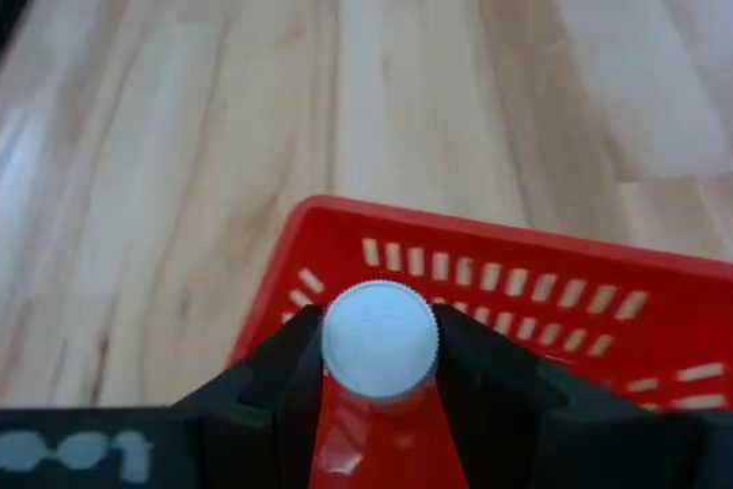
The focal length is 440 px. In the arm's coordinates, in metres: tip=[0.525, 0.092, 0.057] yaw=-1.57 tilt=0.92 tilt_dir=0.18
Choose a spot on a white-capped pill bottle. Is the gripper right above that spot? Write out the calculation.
White-capped pill bottle: pixel (379, 337)
Going straight down, the gripper lands at: (383, 326)
Gap right in the image ≈ 0.001 m
Gap up in the image ≈ -0.007 m
Image right, in the arm's axes = (cos(yaw), sin(yaw)) = (cos(-1.57), sin(-1.57)) = (0.001, -1.000)
Image up, in the arm's axes = (-sin(yaw), cos(yaw)) = (1.000, 0.001)
Move = gap right × image right + gap up × image up = 0.001 × (0.001, -1.000) + (-0.007) × (1.000, 0.001) = (-0.007, -0.001) m
Target = tip + move = (0.525, 0.092) + (-0.007, -0.001) = (0.518, 0.091) m
Distance to move = √((-0.007)² + (-0.001)²) = 0.007 m
Lined up (within 0.02 m)? 0.007 < 0.02, so yes
